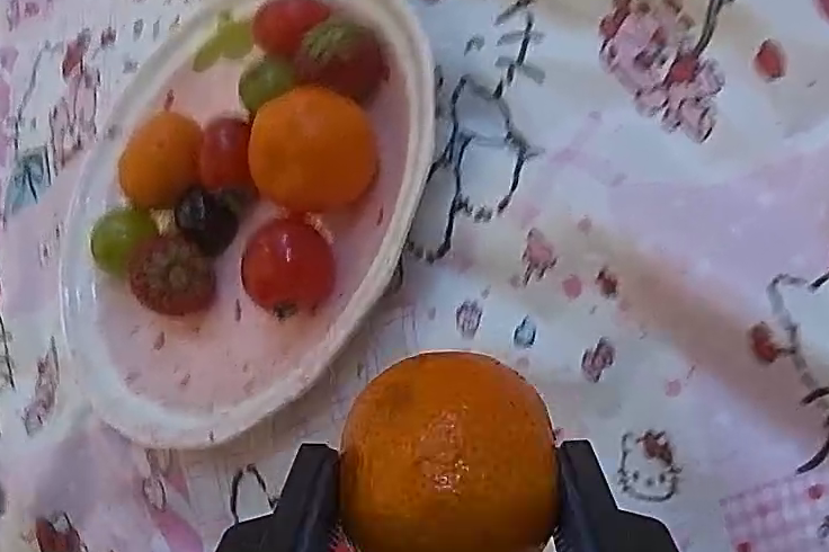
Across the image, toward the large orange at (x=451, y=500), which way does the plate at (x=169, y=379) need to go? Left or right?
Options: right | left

right

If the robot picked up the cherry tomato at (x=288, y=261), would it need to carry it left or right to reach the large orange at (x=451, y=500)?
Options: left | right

right

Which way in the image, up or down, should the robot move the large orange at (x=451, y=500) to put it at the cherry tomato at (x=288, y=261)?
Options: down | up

up

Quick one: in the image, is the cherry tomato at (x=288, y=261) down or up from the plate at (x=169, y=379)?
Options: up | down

up

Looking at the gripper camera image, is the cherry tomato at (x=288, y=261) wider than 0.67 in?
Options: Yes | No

Yes

